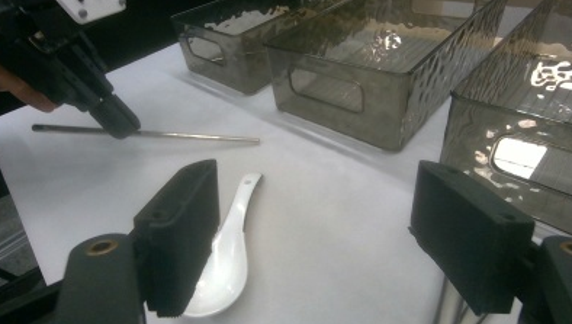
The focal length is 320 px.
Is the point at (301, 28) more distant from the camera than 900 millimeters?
no

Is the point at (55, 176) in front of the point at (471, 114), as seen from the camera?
no

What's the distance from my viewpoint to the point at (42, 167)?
344 millimeters

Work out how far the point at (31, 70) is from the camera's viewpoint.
248 millimeters

